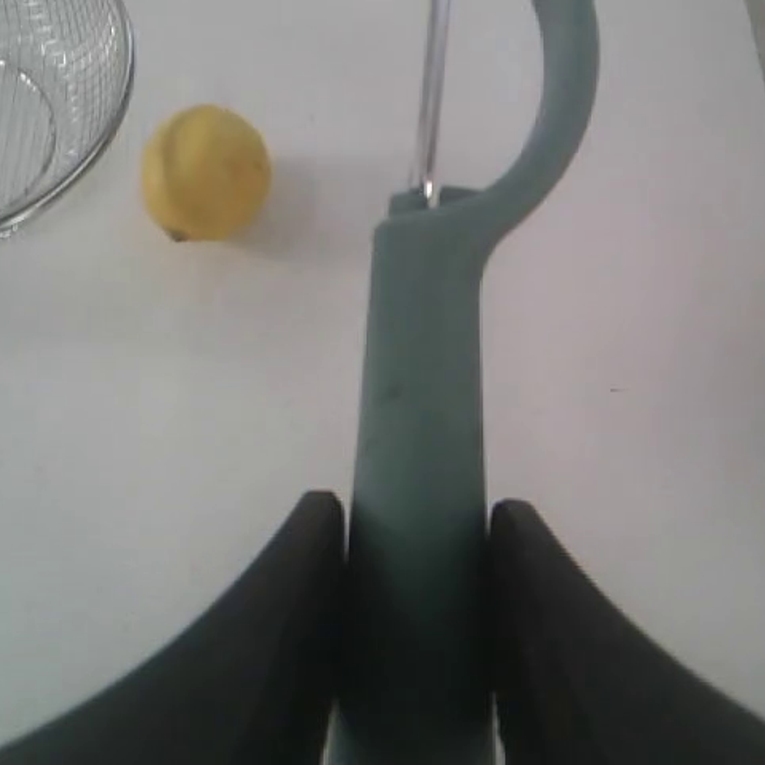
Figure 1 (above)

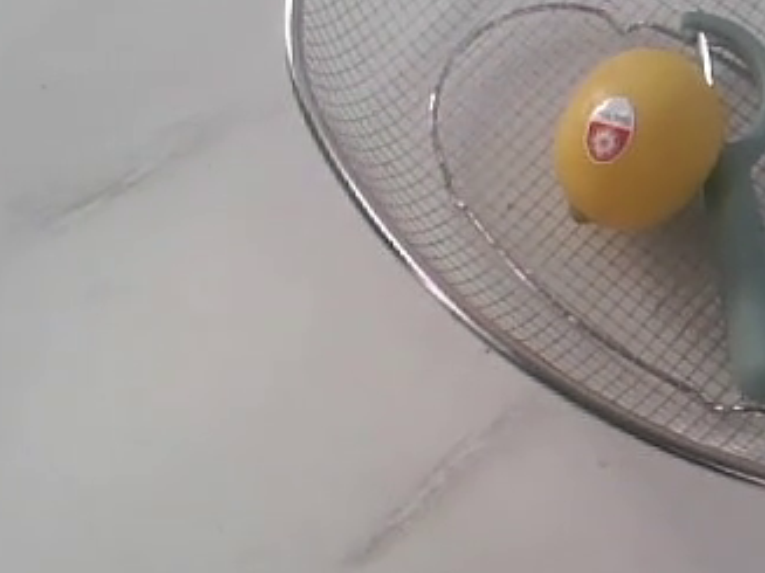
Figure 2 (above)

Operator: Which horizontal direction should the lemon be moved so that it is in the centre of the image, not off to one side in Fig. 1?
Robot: Right
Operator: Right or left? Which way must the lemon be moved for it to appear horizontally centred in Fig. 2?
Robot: Left
